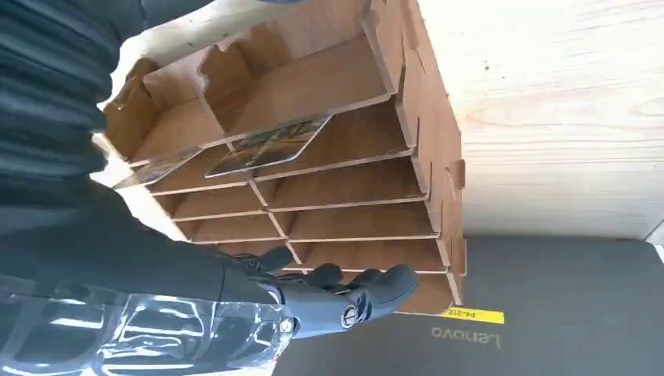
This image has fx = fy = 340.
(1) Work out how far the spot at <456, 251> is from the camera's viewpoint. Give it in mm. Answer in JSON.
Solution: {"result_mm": 197}
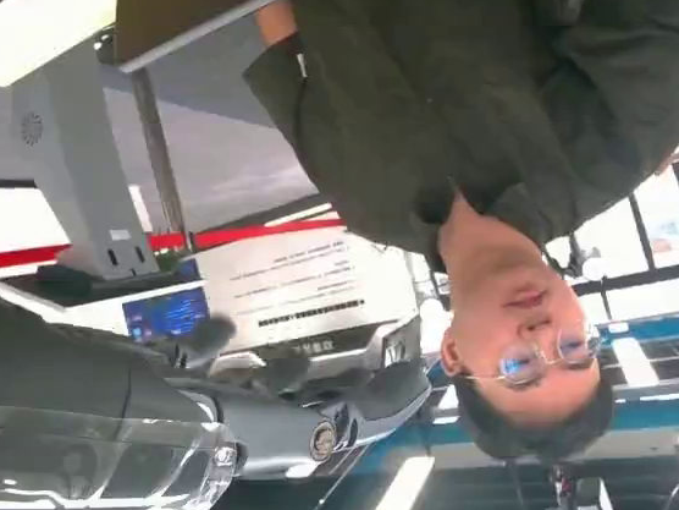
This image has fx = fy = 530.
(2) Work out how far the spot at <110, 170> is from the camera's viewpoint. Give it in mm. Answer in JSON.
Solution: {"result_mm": 1440}
